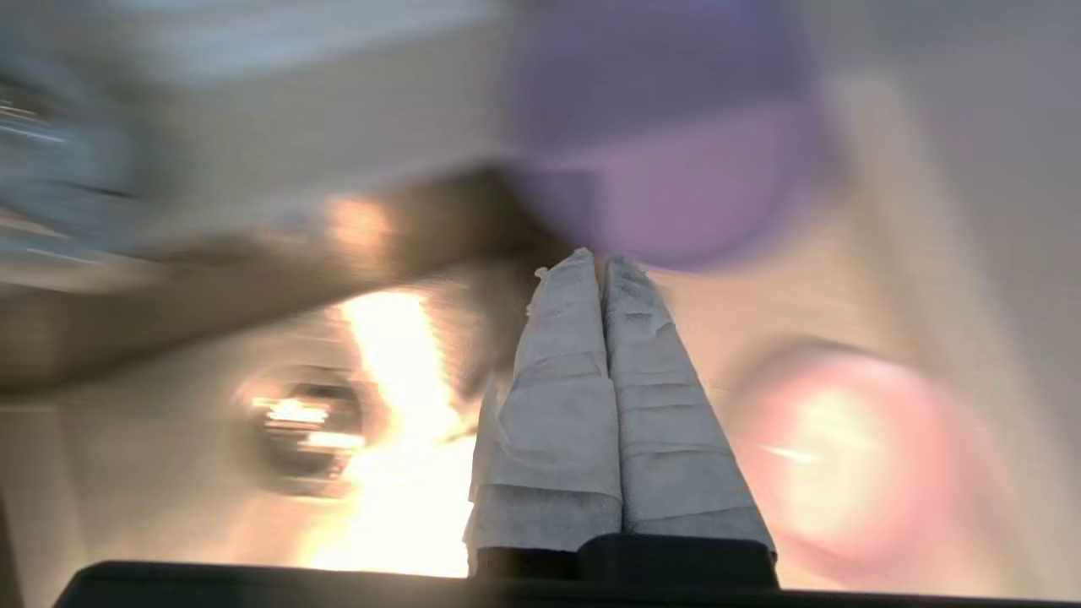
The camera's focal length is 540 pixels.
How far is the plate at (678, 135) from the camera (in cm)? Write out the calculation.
Real span ≈ 19.8 cm
Edge pixels: (524, 135), (816, 135)
Span in pixels = 816 - 524 = 292 px
Depth = focal length * real span / span in pixels = 540 * 19.8 / 292 = 36.6 cm
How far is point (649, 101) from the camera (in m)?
0.360
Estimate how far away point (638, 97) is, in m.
0.359
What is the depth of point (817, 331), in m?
0.353
